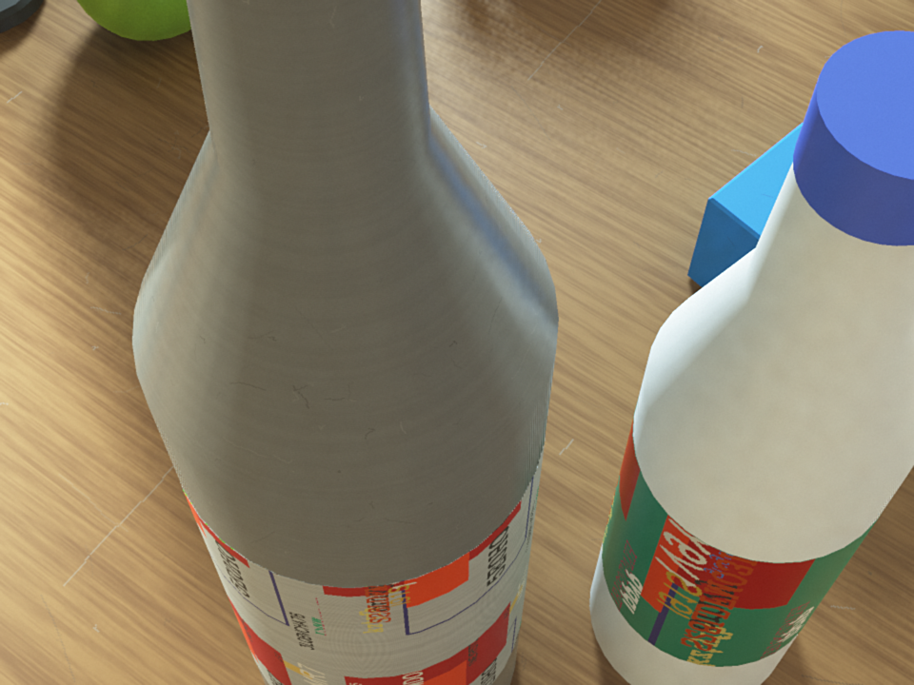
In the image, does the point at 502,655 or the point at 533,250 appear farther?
the point at 502,655

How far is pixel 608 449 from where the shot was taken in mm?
433

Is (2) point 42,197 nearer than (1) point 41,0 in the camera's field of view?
Yes

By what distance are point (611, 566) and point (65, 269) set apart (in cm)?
22.6

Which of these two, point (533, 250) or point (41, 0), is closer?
point (533, 250)

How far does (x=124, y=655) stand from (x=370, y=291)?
0.241m

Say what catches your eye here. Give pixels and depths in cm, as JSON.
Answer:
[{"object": "bottle", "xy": [774, 403], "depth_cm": 25.5}]

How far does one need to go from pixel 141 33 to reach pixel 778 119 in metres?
0.240

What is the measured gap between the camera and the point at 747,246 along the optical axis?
427mm

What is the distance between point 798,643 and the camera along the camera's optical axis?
400 mm

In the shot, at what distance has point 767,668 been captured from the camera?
37.4 cm

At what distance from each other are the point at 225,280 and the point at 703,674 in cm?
21.6

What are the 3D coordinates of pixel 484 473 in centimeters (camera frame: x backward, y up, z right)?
(-22.9, -2.2, 0.5)

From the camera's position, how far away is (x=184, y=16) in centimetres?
49.7

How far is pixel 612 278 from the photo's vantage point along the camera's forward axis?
466mm

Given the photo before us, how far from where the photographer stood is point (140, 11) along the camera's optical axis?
0.488 meters

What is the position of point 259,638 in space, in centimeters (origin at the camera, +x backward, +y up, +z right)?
(-30.8, -6.8, -4.5)

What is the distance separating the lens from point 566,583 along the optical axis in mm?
410
